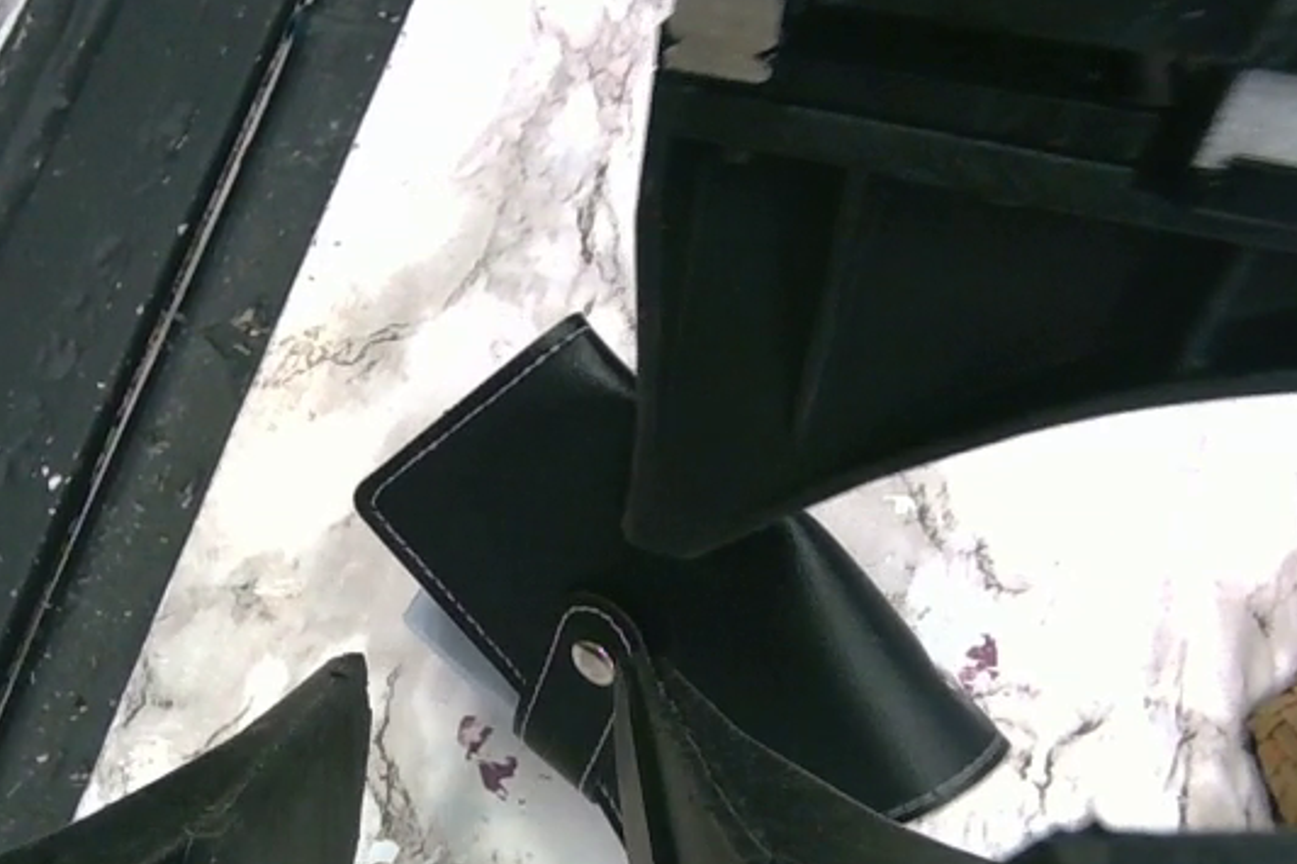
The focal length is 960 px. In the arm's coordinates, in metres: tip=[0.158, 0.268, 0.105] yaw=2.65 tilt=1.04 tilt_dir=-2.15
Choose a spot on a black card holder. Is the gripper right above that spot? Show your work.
Black card holder: at (502, 507)
Where the gripper would land: (459, 694)
Error right in the image ≈ 0.004 m
Error up in the image ≈ 0.031 m
Image right, in the arm's axes = (cos(yaw), sin(yaw)) = (cos(2.65), sin(2.65)) = (-0.882, 0.472)
Image up, in the arm's axes = (-sin(yaw), cos(yaw)) = (-0.472, -0.882)
Move = error right × image right + error up × image up = 0.004 × (-0.882, 0.472) + 0.031 × (-0.472, -0.882) = (-0.018, -0.025) m
Goal = tip + move = (0.158, 0.268) + (-0.018, -0.025) = (0.140, 0.243) m
Distance to move = √((-0.018)² + (-0.025)²) = 0.031 m
Lined up (within 0.02 m)? 0.031 ≥ 0.02, so no
